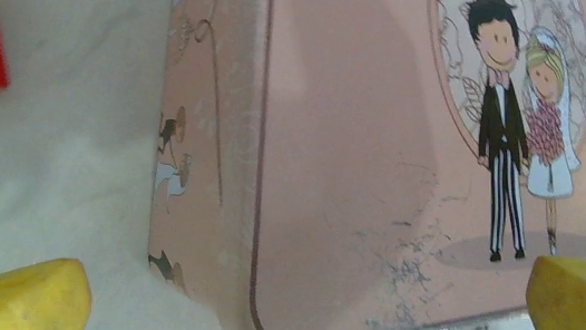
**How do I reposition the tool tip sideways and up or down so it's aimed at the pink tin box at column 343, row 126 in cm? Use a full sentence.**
For the TCP to aim directly at the pink tin box at column 343, row 126, the required in-plane correction is 1.0 centimetres right and 1.9 centimetres up.

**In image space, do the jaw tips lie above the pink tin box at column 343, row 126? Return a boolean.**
False.

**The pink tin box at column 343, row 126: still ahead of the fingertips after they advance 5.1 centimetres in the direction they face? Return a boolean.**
False

